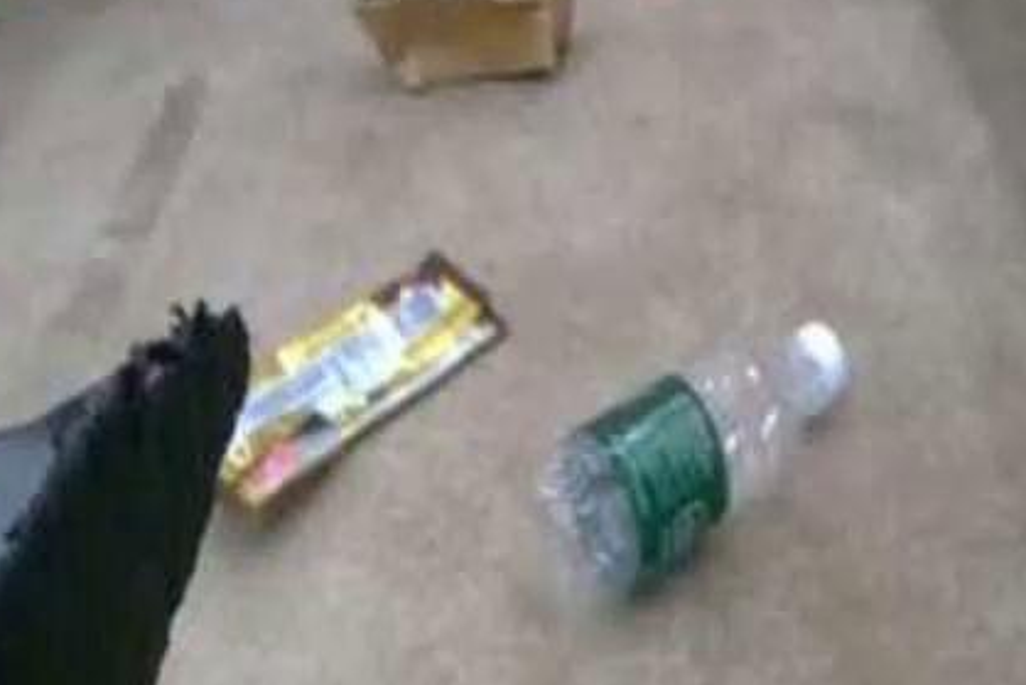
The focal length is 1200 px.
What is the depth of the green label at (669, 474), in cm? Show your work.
Real span ≈ 5.0 cm
Endpoints: (623, 491), (723, 456)
Span in pixels = √((723 − 623)² + (491 − 456)²) = 106 px
Distance from the camera = focal length × real span / span in pixels = 1200 × 5.0 / 106 = 56.6 cm
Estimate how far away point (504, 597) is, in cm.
57.9
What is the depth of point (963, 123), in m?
0.825
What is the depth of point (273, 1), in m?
1.204
